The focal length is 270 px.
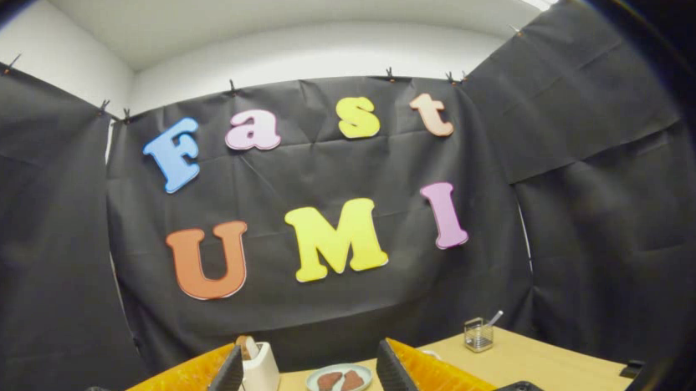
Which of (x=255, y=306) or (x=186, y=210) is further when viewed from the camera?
(x=186, y=210)

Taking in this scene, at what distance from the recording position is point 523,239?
1148 mm

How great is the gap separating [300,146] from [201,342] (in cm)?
98.4

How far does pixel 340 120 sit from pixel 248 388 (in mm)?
1229

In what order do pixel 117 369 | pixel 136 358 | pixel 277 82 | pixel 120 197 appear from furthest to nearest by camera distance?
pixel 277 82 > pixel 120 197 > pixel 136 358 > pixel 117 369

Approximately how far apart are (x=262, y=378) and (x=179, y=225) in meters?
0.725

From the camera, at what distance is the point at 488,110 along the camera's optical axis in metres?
1.319

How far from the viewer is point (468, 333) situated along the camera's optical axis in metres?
0.738

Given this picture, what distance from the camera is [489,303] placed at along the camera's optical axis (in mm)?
1017

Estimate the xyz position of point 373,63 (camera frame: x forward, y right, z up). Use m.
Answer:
(1.526, 0.189, 0.957)

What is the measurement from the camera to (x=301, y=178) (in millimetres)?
1082

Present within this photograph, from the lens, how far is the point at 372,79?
1.397 m

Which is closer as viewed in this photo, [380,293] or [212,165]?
[380,293]

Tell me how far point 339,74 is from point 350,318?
1406 mm

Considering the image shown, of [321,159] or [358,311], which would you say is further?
[321,159]

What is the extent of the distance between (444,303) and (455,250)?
257 millimetres

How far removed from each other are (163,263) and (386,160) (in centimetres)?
103.8

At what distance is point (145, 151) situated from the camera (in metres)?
1.007

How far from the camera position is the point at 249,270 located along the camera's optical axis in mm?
894

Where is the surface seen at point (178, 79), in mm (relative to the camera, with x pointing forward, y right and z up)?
(1361, -1009, 914)

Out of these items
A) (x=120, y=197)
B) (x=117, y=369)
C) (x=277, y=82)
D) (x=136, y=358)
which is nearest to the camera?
(x=117, y=369)

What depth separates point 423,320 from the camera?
3.066ft

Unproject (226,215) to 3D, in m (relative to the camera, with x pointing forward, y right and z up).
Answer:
(0.969, -0.460, -0.075)
